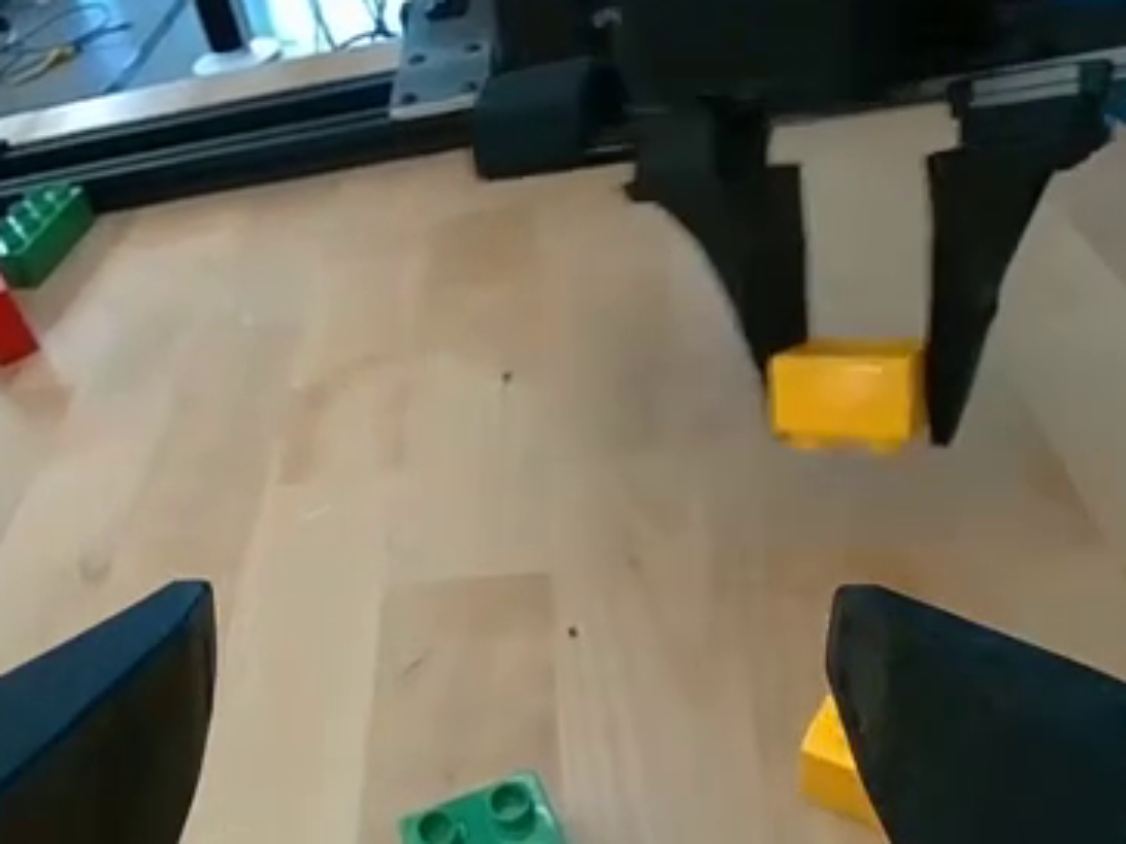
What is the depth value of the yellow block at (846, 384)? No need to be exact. 9in.
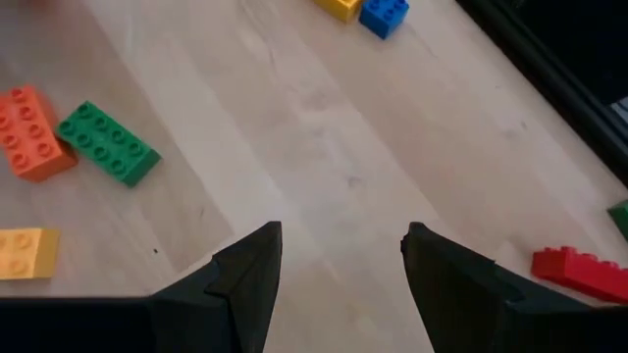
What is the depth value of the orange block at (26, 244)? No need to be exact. 8in.
